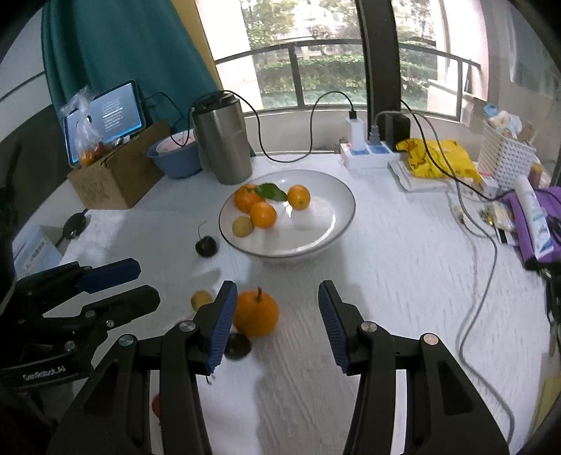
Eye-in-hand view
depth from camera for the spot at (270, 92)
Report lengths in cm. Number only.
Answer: 166.6
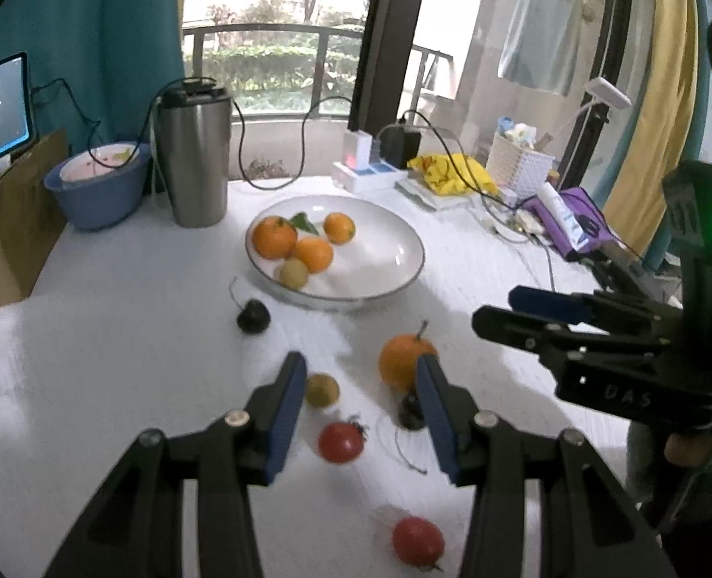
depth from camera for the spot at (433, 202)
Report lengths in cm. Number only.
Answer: 42.0
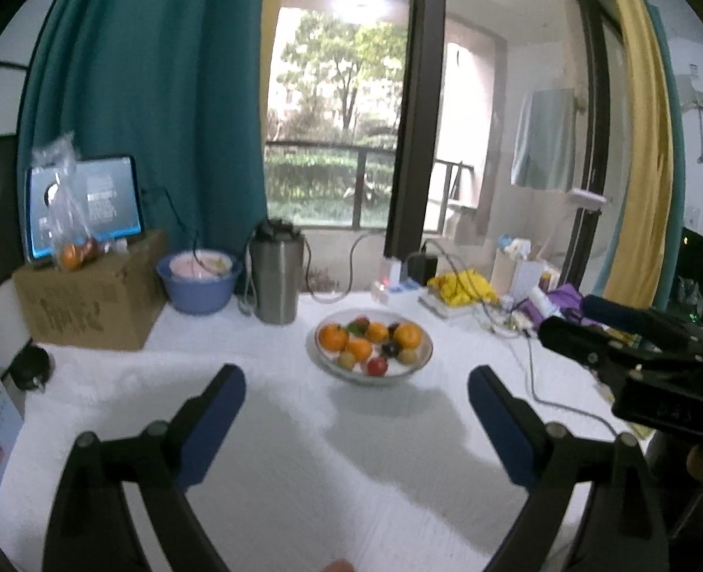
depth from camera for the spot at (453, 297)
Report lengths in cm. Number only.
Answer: 55.6
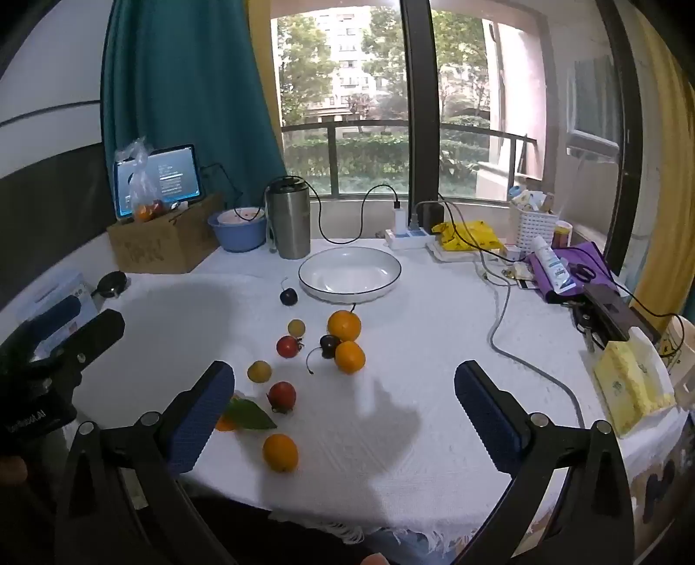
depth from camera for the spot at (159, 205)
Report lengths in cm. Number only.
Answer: 49.2
